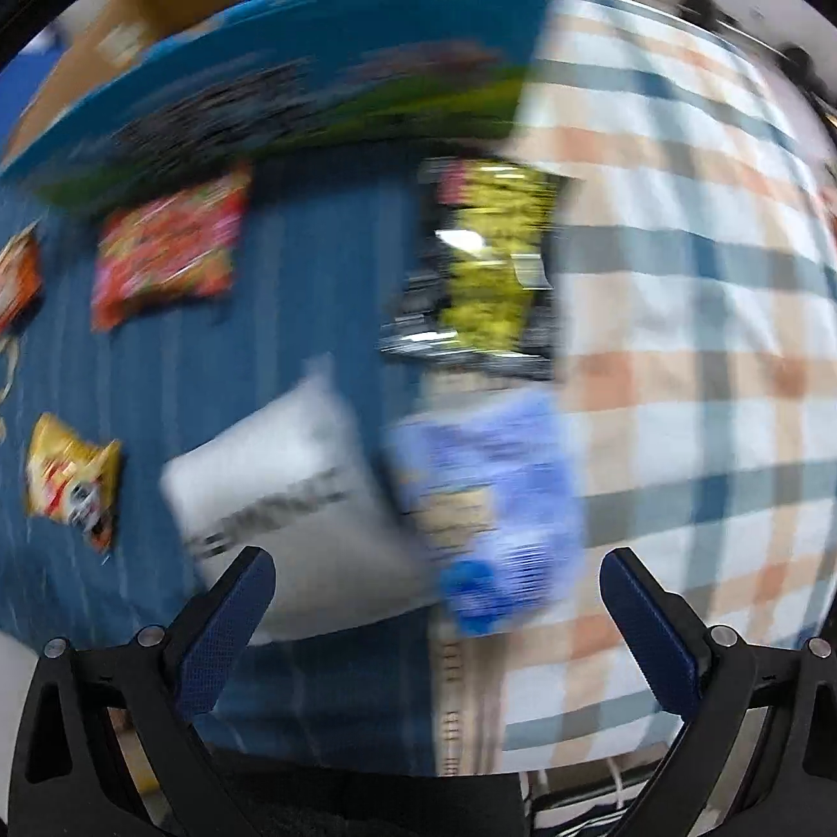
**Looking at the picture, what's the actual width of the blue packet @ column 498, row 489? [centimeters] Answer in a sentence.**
The breadth of the blue packet @ column 498, row 489 is about 5.5 cm.

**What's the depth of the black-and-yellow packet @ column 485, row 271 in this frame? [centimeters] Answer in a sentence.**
The z-distance from the camera to the black-and-yellow packet @ column 485, row 271 is 17.3 cm.

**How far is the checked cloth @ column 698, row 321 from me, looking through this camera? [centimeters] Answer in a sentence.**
The distance from the camera to the checked cloth @ column 698, row 321 is 17.5 cm.

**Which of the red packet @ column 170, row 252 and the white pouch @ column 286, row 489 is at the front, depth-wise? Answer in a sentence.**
Between the red packet @ column 170, row 252 and the white pouch @ column 286, row 489, the one more in the foreground is the white pouch.

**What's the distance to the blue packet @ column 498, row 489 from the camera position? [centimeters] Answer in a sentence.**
Along the camera's viewing axis, the blue packet @ column 498, row 489 is 13.0 cm out.

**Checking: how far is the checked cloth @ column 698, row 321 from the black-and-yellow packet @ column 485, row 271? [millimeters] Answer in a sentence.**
As the crow flies, the checked cloth @ column 698, row 321 to the black-and-yellow packet @ column 485, row 271 is 120 mm.

